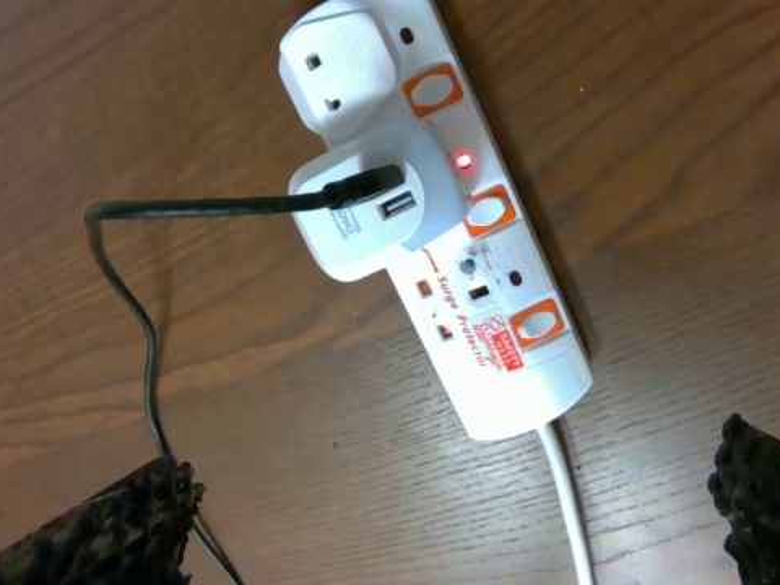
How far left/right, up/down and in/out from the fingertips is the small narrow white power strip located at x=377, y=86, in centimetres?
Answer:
Left by 2.3 centimeters, up by 5.7 centimeters, forward by 15.8 centimeters.
